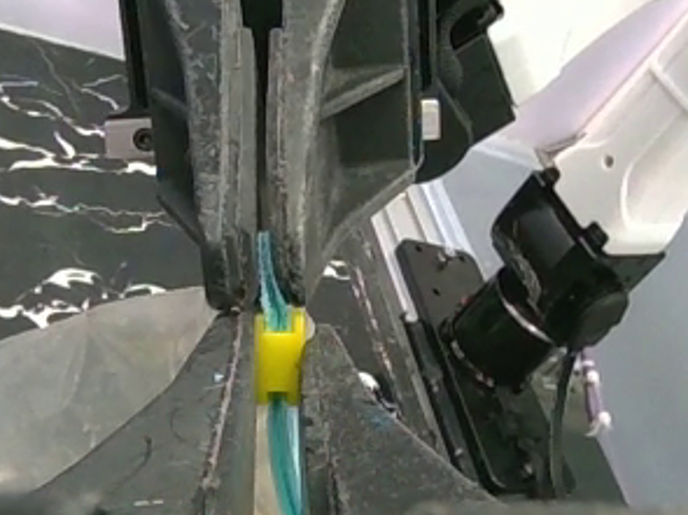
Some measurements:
> How far away does the spot at [430, 106] sit from the point where this was shot in millimetres?
210 mm
> Quick one: depth of the spot at [192, 255] in millimetres?
543 mm
> What is the distance between the camera and the spot at [577, 420] in millimetres?
626 mm
